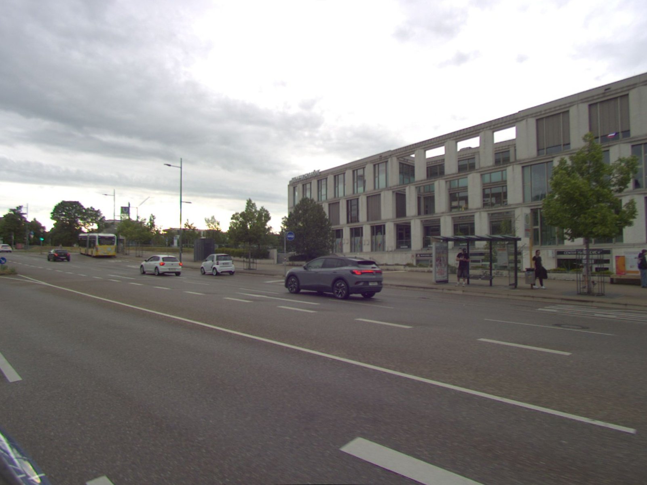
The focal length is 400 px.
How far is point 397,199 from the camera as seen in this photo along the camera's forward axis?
2054 inches

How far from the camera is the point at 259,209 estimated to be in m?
34.0

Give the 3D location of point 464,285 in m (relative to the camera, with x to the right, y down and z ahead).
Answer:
(6.93, 2.04, 19.89)

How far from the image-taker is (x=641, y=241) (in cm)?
2995

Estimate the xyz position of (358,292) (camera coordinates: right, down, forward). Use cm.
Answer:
(129, 176, 1463)

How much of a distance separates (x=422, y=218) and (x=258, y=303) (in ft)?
121

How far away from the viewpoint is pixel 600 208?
15.1 metres

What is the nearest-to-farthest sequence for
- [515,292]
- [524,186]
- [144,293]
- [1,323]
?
[1,323]
[144,293]
[515,292]
[524,186]

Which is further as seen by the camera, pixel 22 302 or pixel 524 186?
pixel 524 186

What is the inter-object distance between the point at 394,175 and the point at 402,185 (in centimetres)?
192

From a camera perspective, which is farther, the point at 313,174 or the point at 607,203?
the point at 313,174

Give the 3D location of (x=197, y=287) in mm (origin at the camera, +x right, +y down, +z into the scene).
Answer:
(-5904, 2053, 18911)

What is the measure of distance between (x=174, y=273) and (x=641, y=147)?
117 feet

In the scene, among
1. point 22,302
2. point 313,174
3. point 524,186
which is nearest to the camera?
point 22,302

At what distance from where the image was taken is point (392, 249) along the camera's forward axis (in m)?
50.0

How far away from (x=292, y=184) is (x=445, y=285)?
51331mm

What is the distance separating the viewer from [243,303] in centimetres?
1219

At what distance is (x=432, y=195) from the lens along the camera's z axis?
177 feet

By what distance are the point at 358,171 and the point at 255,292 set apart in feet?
139

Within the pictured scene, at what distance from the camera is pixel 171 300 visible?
12.9m

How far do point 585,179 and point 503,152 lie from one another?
111 feet

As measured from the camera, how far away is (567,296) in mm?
15508
